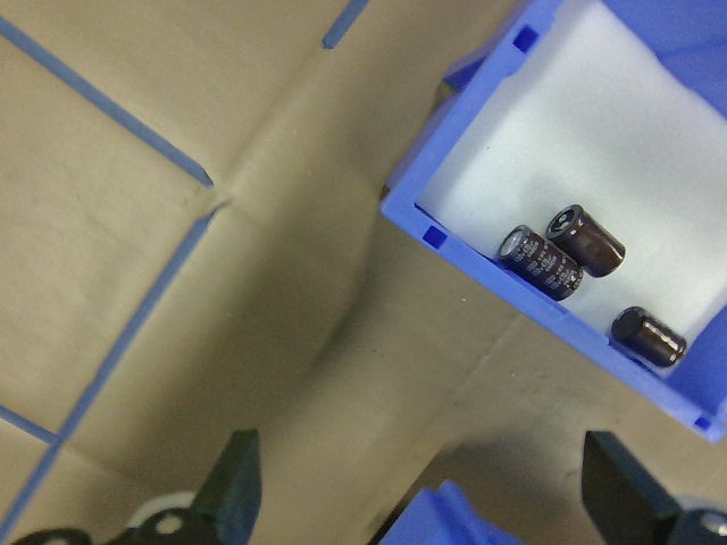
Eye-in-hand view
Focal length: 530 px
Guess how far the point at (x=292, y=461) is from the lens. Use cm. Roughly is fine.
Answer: about 37 centimeters
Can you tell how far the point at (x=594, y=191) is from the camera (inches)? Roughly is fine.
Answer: about 14 inches
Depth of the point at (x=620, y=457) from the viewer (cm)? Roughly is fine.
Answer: about 12 centimeters
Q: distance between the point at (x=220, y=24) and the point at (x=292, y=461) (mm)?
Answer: about 290 millimeters
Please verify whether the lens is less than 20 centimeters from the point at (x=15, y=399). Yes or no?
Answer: no
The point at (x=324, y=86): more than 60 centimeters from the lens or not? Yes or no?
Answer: no
